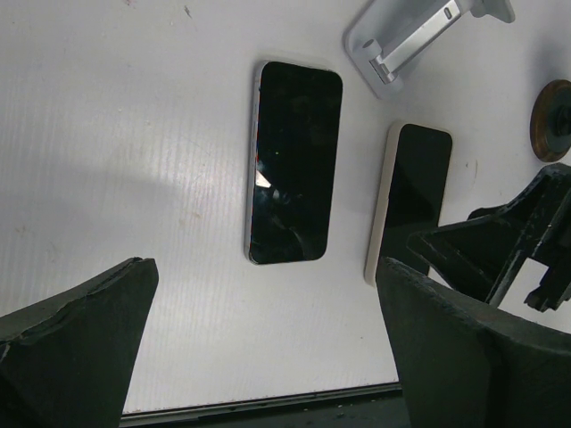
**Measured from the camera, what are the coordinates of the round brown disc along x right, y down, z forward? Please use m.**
[0.328, -0.135, 0.431]

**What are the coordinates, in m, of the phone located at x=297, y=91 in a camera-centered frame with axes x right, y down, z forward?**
[0.021, -0.090, 0.275]

